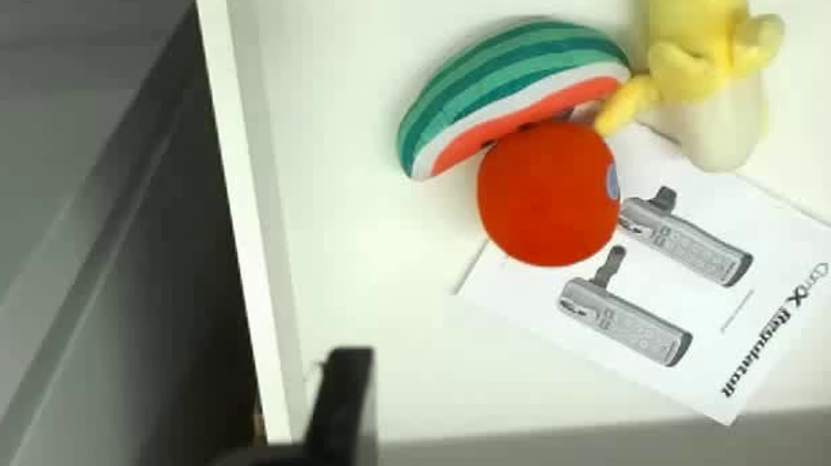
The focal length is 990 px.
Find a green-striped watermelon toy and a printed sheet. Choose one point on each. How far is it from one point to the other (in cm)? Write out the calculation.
Green-striped watermelon toy: pixel (511, 90), depth ~ 51.2 cm
Printed sheet: pixel (674, 271), depth ~ 62.5 cm
Gap in the image plane ~ 14.5 cm
Depth gap = 62.5 - 51.2 = 11.3 cm
Straight-line distance = sqrt(gap in the image plane**2 + depth gap**2) = sqrt(14.5**2 + 11.3**2) = 18.4 cm
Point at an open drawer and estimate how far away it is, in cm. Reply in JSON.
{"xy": [335, 306], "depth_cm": 62.5}
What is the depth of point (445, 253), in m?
0.613
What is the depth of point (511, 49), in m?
0.514
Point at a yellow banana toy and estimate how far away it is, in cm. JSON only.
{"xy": [701, 50], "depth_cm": 51.0}
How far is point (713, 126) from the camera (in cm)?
52.6
